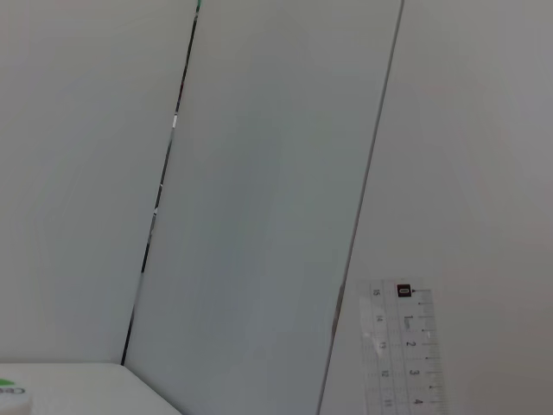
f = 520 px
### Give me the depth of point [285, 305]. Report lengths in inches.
21.7 in

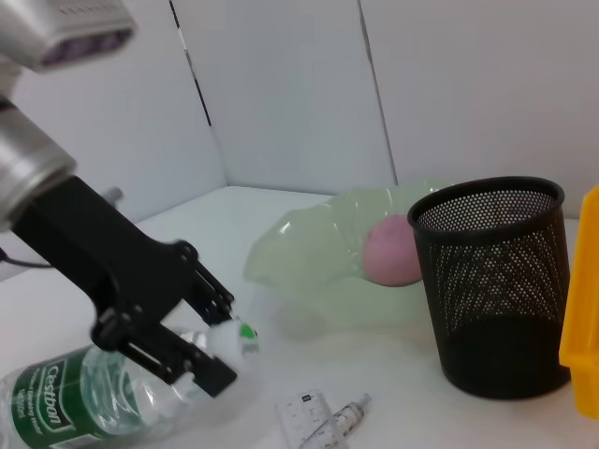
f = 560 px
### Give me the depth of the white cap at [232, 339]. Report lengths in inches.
12.8 in

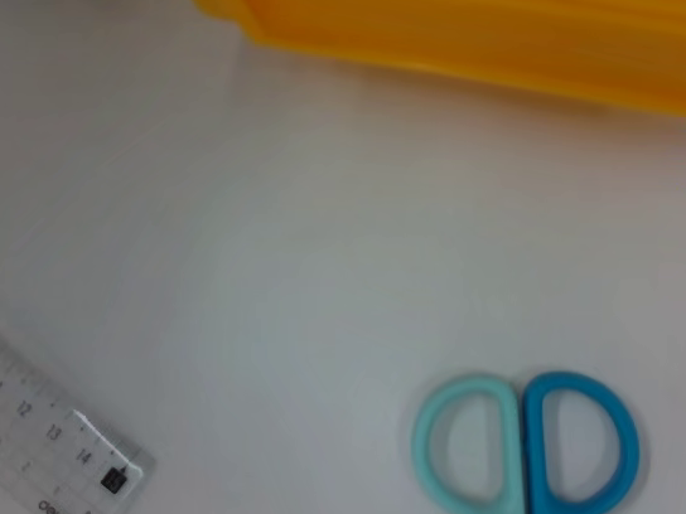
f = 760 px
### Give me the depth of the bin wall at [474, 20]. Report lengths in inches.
5.9 in

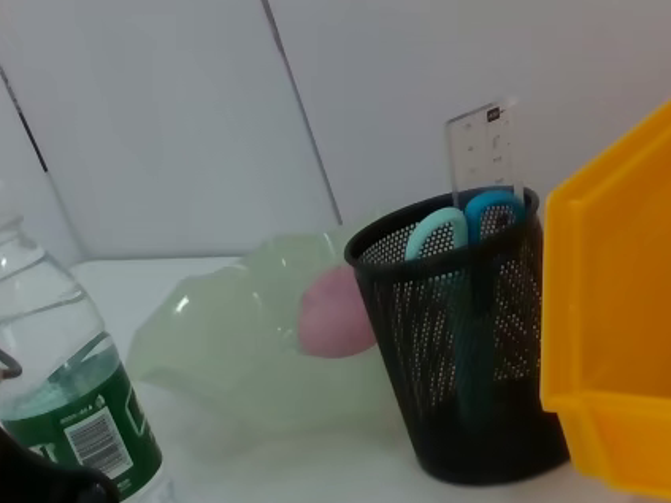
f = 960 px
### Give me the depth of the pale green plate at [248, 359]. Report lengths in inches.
22.8 in

